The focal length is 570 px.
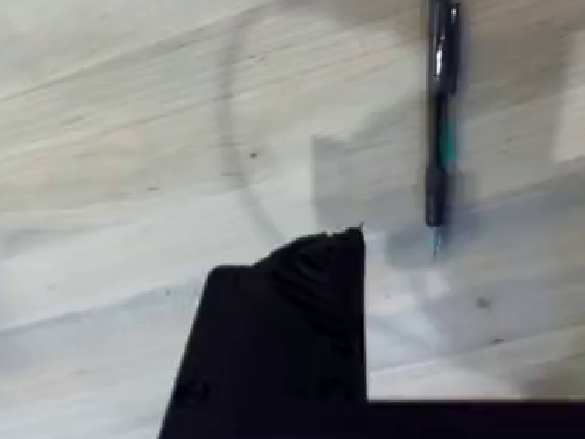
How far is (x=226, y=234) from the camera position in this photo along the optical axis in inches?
13.96

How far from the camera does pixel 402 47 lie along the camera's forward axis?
0.977ft

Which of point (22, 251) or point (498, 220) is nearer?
point (498, 220)

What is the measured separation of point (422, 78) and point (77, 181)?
0.714 feet

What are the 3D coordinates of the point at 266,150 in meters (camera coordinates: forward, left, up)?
(0.333, 0.014, 0.040)

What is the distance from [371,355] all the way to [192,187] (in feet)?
0.499

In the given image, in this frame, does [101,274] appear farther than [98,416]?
No

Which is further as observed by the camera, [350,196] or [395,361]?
[395,361]

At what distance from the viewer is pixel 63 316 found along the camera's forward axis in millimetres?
399

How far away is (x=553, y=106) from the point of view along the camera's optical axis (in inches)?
11.36

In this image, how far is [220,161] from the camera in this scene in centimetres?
34.1

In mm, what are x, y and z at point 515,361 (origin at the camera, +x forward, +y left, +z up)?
(338, -137, -88)

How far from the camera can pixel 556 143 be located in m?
0.294

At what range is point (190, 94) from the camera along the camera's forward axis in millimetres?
333

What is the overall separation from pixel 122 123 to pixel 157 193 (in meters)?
0.046

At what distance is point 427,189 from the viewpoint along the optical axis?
0.310m

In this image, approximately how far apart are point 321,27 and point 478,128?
4.02 inches

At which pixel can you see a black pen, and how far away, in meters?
[441,101], 0.294 meters
